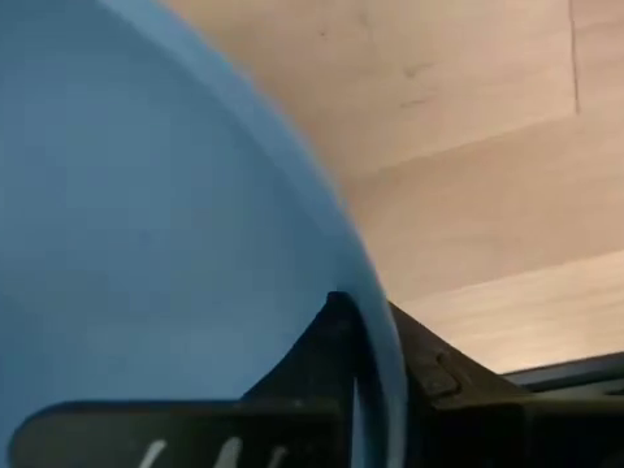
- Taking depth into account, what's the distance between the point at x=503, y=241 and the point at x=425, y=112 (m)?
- The vector from the point at x=503, y=241 to the point at x=425, y=112 has a length of 0.049 metres.
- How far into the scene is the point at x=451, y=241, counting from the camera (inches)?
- The camera is separated from the point at x=451, y=241 by 5.1 inches.
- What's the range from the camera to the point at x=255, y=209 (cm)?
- The range from the camera to the point at x=255, y=209 is 10.9 centimetres.
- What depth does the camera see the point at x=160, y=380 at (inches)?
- The point at x=160, y=380 sits 5.5 inches from the camera.
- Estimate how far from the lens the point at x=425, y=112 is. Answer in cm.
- The camera sees the point at x=425, y=112 at a depth of 10.9 centimetres.
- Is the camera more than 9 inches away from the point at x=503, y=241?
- No
